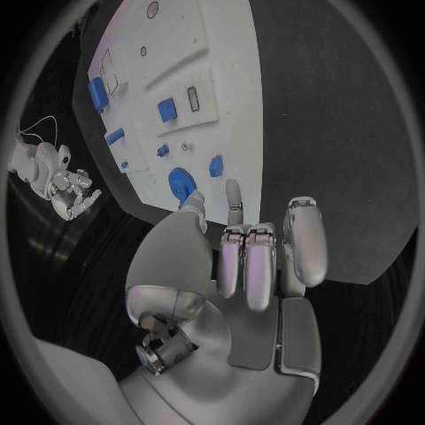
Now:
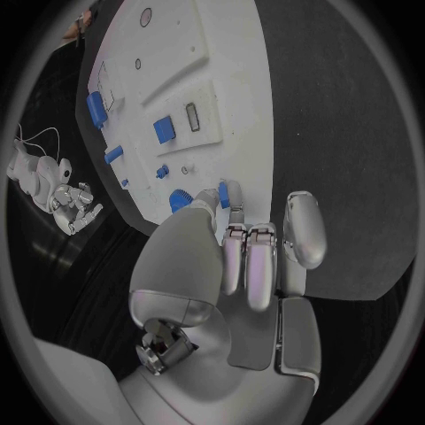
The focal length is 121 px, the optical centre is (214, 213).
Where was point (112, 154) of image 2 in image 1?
[113, 136]
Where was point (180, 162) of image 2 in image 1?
[180, 140]
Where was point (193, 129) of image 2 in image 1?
[193, 110]
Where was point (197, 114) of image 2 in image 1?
[197, 96]
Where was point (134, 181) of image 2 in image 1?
[133, 162]
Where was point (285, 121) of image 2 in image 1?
[273, 103]
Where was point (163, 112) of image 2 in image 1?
[166, 94]
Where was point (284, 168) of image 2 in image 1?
[273, 144]
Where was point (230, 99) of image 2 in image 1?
[226, 84]
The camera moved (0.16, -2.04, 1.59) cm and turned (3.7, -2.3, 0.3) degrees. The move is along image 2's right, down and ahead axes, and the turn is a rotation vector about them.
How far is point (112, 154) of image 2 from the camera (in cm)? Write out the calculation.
In image 1: (113, 136)
Lens distortion: too large to triangulate
Estimated depth ≈ 17.0 cm
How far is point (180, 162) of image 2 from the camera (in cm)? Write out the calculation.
In image 1: (180, 140)
Lens distortion: too large to triangulate
Estimated depth ≈ 16.3 cm
